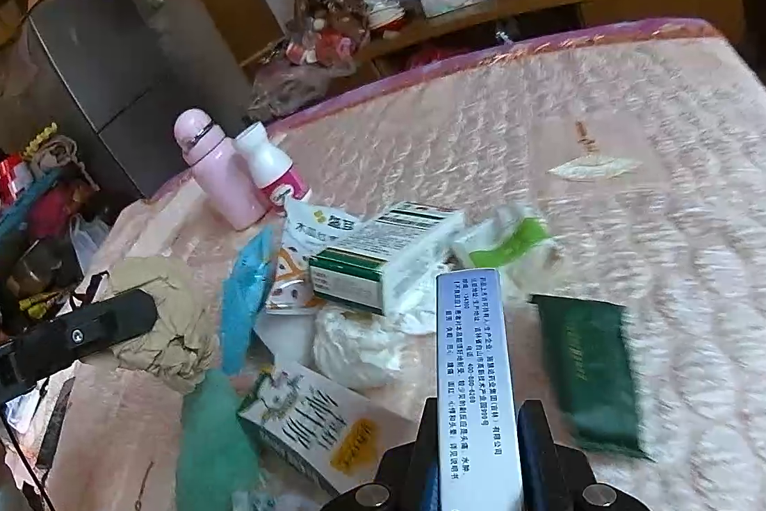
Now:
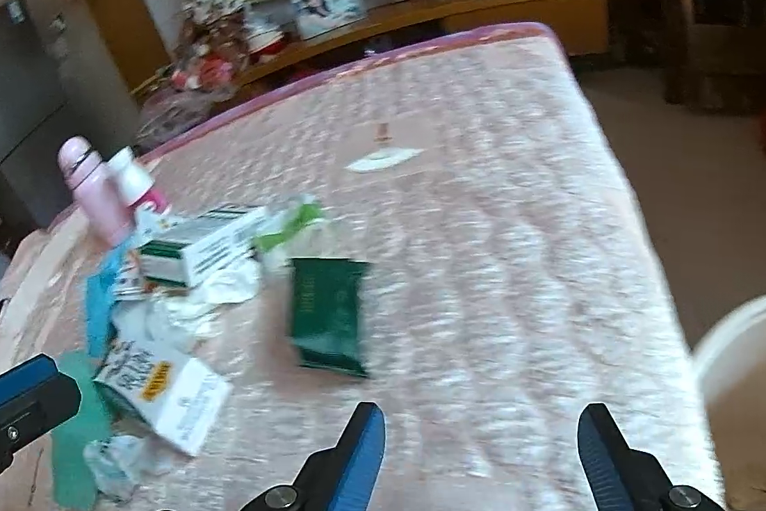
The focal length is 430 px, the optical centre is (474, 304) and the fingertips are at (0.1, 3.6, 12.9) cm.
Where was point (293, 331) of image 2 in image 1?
[566, 402]
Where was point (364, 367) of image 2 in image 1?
[641, 445]
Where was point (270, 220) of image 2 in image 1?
[472, 229]
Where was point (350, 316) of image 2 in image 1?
[628, 384]
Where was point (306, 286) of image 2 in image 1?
[569, 340]
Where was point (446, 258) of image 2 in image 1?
[709, 311]
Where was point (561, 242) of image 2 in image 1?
out of view
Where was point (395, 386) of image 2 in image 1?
[675, 471]
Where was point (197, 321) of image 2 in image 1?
[382, 353]
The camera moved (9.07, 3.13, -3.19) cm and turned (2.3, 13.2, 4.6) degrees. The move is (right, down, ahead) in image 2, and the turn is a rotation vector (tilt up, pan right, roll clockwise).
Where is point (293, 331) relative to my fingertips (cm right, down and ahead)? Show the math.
In image 1: (566, 402)
Lens distortion: too large to triangulate
Estimated depth ≈ 19.9 cm
Right of the camera ≈ -9.0 cm
Down from the camera ≈ 1.3 cm
Offset = (right, down, depth) − fingertips = (-9.0, 1.3, 19.9) − (0.1, 3.6, 12.9) = (-9.1, -2.3, 7.0) cm
Between the fingers? no
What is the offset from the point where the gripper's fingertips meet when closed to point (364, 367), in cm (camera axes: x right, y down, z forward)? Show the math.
In image 1: (641, 445)
Lens distortion: too large to triangulate
Estimated depth ≈ 20.5 cm
Right of the camera ≈ -5.4 cm
Down from the camera ≈ 3.1 cm
Offset = (right, down, depth) − fingertips = (-5.4, 3.1, 20.5) − (0.1, 3.6, 12.9) = (-5.5, -0.5, 7.6) cm
Between the fingers? no
